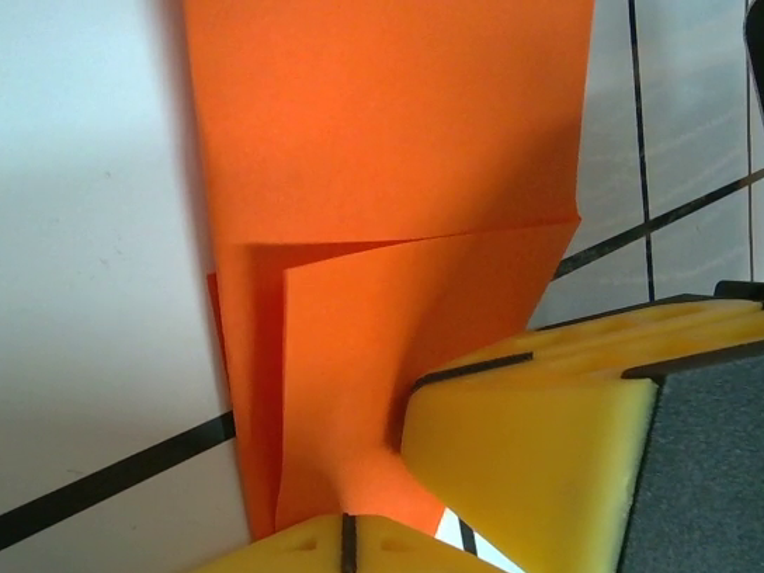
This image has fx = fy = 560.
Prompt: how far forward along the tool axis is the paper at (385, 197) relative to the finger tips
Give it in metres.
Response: Roughly 0.027 metres.

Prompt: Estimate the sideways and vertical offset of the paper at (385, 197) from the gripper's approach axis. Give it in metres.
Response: Right: 0.006 metres, up: 0.052 metres.

